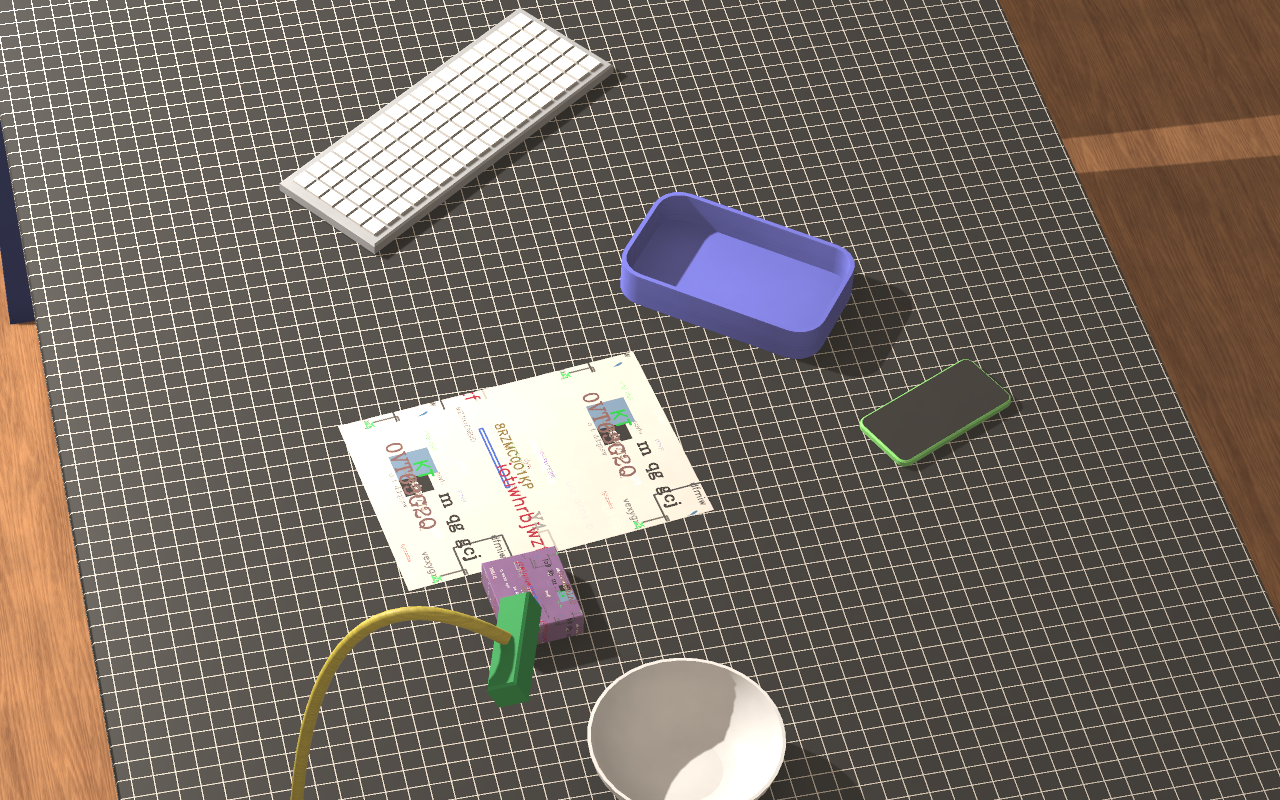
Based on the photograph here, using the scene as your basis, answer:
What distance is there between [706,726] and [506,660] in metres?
0.48

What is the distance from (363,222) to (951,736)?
81.0 cm

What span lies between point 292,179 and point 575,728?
28.33 inches

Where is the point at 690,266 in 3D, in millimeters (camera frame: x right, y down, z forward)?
(50, -131, 3495)

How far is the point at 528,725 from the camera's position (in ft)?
10.22

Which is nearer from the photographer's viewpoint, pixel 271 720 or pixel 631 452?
pixel 271 720

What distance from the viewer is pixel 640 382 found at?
339.3 centimetres

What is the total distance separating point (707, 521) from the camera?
3281mm

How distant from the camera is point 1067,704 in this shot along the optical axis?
315.8 centimetres

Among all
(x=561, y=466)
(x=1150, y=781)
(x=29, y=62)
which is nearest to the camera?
(x=1150, y=781)

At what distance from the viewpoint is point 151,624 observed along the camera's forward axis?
317.3 cm

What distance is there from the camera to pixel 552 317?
135.65 inches

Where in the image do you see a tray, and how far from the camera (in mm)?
(737, 275), 3490 mm

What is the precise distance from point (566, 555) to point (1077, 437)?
1.670 feet

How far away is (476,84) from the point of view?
363.8 cm

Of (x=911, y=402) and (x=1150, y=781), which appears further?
(x=911, y=402)

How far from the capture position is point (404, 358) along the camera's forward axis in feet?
11.16

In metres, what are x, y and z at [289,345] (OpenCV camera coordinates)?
(-0.336, -0.052, 3.406)
